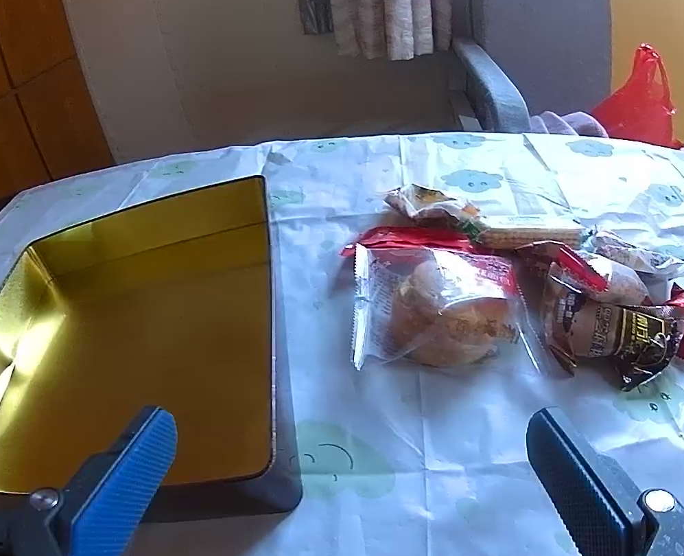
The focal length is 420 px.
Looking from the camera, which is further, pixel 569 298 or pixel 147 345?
pixel 147 345

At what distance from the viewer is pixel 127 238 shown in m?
0.39

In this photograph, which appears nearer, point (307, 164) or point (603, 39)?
point (307, 164)

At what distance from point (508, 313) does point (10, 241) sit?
658 mm

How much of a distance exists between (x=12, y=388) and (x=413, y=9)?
1.14m

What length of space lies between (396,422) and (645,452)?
0.16 m

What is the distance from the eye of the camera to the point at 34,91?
3.687 feet

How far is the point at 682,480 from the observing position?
0.17m

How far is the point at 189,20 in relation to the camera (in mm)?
1232

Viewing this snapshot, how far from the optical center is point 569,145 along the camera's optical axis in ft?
1.53

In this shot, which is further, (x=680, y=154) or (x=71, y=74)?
(x=71, y=74)

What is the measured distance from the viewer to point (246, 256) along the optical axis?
36.9 centimetres

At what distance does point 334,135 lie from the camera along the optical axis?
1.49 metres

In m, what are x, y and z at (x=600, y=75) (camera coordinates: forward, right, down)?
(0.903, 0.709, -0.561)

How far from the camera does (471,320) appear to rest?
0.794ft

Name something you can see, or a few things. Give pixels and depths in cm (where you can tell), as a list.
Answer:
- clear wrapper [444,318]
- open tin [114,342]: 31.2 cm

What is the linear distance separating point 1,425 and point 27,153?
134.6cm

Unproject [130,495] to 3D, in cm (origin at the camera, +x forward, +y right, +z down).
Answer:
(7.9, -4.9, 5.0)
